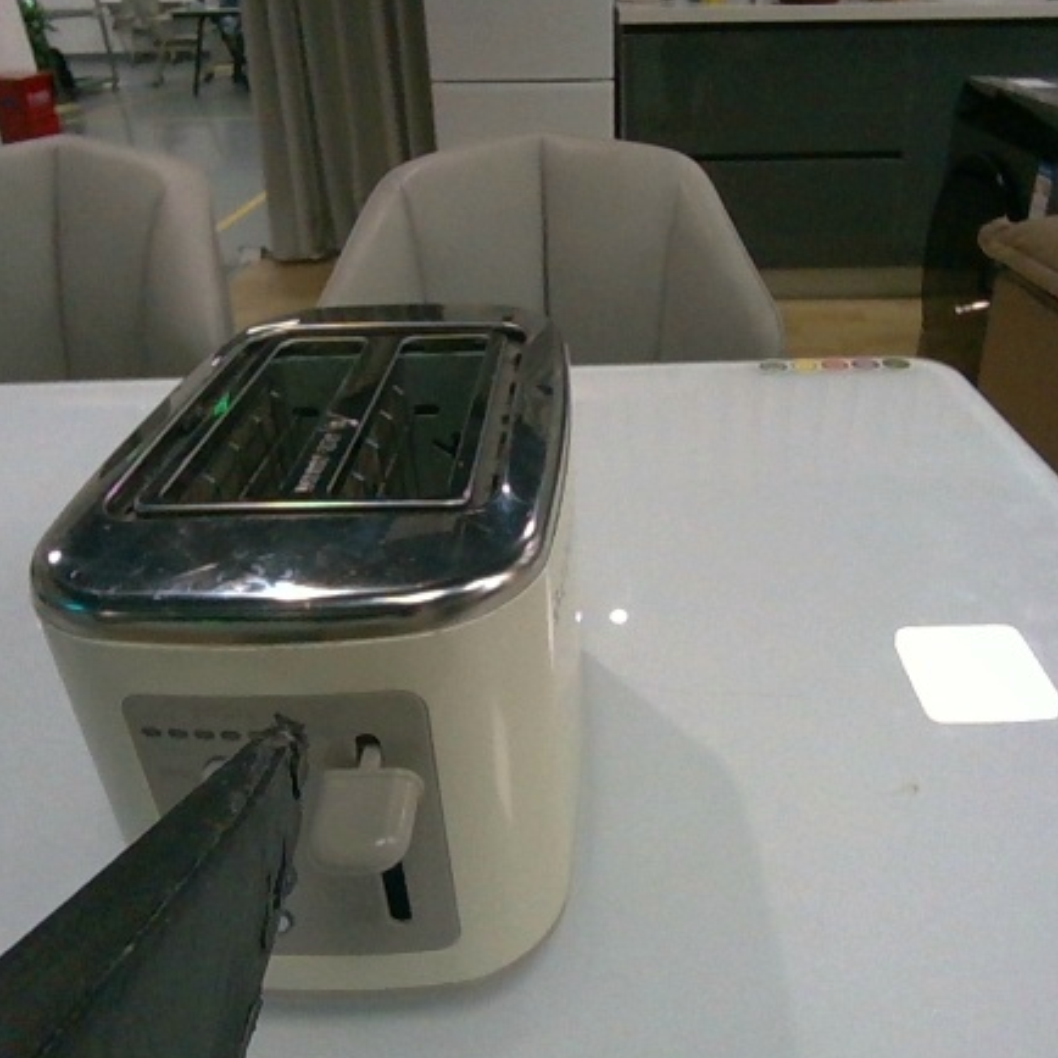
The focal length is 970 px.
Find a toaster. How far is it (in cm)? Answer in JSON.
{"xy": [325, 625], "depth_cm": 24.7}
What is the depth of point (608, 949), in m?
0.372
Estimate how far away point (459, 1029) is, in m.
0.345
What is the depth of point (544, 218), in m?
1.034
